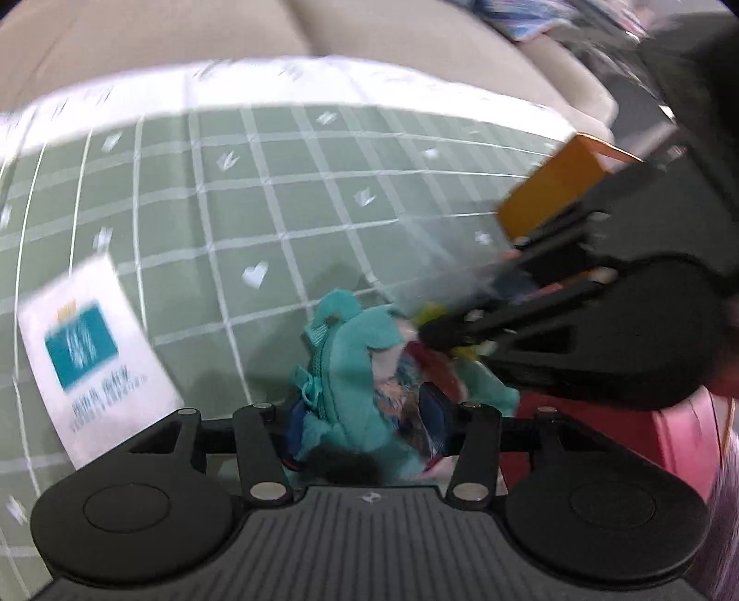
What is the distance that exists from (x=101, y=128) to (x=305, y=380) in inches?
10.40

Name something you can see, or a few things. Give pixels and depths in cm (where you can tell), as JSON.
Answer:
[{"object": "clear plastic wrapper", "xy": [439, 262]}, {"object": "teal label", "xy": [93, 356], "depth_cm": 12.1}, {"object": "orange box", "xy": [559, 185], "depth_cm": 22.9}]

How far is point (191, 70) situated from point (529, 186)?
1.097 feet

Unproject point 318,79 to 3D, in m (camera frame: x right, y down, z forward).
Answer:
(-0.054, -0.233, 0.293)

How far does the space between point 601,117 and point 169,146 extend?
112.4 centimetres

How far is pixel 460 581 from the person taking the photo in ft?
0.12

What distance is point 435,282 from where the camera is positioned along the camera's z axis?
0.770 feet

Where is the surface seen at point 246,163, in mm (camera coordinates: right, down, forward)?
(-89, -103, 219)

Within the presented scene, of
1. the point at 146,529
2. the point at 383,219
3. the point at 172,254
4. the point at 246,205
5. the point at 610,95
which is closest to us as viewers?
the point at 146,529

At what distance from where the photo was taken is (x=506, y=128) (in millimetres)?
398

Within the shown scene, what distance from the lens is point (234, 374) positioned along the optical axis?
164mm

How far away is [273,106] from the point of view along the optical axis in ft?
0.83

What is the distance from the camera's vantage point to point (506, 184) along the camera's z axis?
0.33 meters

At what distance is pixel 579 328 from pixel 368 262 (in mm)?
152

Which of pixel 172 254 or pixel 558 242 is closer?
pixel 558 242

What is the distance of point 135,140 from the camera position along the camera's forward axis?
0.19m

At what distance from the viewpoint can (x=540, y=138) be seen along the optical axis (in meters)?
0.43
